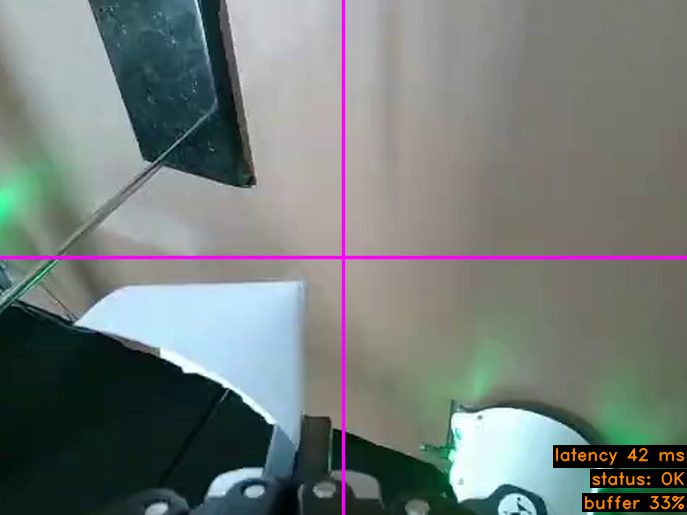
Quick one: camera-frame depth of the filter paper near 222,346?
14.9 centimeters

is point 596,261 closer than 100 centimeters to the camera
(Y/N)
Y

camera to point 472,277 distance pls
53.0 centimeters

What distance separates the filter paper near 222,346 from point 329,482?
5.3 centimeters

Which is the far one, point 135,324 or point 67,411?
point 67,411

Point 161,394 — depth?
101.3 centimeters

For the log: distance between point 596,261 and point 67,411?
92.2 centimeters

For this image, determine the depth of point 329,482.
11.1 centimeters

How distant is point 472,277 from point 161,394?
70.0 centimeters

